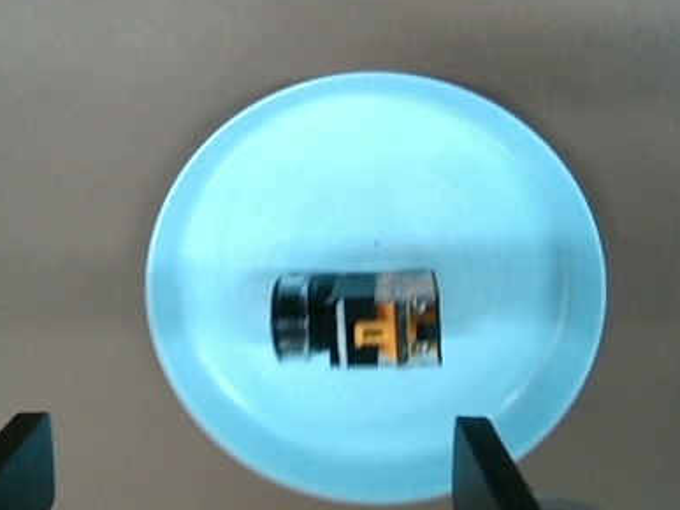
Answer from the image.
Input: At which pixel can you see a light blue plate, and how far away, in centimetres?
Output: (378, 162), 27.5 centimeters
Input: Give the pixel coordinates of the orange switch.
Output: (359, 317)
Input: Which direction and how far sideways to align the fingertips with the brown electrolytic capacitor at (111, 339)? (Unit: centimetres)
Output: I can't answer that: there isn't a brown electrolytic capacitor in the photo.
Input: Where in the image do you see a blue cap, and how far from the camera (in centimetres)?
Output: I can't spot any blue cap.
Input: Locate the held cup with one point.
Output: I can't spot any held cup.
